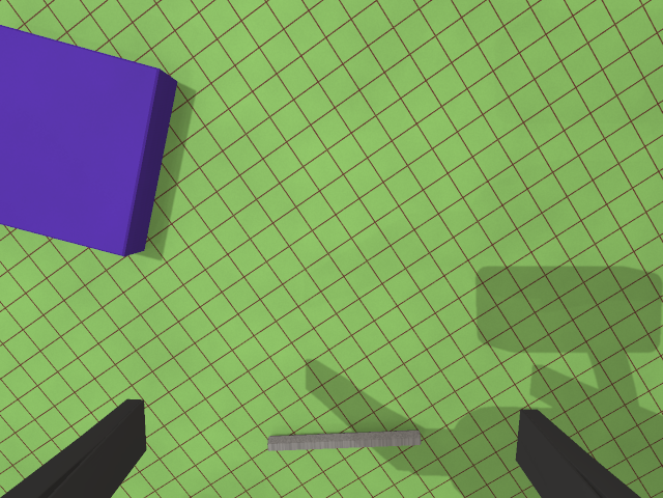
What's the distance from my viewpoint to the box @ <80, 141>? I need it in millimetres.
169
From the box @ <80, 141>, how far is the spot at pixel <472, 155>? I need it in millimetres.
184
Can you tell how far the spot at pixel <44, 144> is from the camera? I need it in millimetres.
169
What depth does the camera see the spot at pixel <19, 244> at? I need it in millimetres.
197
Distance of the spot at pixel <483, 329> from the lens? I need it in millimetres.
200
